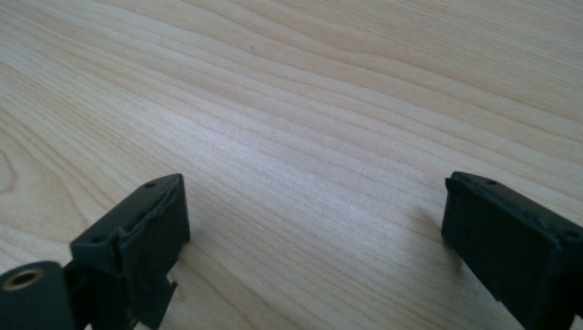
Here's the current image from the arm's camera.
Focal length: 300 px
How far does the point at <102, 310> lie from the point of view of this shot?
A. 5.7 cm
B. 1.9 cm
C. 3.3 cm
D. 10.1 cm
A.
What is the depth value of the point at <237, 315>?
A. 16.3 cm
B. 8.7 cm
B.
Find which of the point at <212, 129> and the point at <220, 51> lies farther from the camera.
A. the point at <212, 129>
B. the point at <220, 51>
B.
i need the depth for the point at <497, 272>
A. 6.7 cm
B. 14.5 cm
C. 31.2 cm
D. 67.3 cm
A.
please estimate depth for the point at <245, 83>
A. 6.8 cm
B. 1.9 cm
C. 13.0 cm
D. 3.6 cm
C.
I want to know how far the point at <497, 272> is from the point at <29, 162>.
A. 1.6 cm
B. 3.5 cm
C. 15.3 cm
D. 7.3 cm
C.
Next, the distance between the point at <102, 310> and the point at <220, 51>.
A. 11.5 cm
B. 2.6 cm
C. 5.5 cm
A.
What depth would a depth sensor at the camera report for the point at <29, 162>?
A. 11.1 cm
B. 24.2 cm
C. 5.1 cm
A.
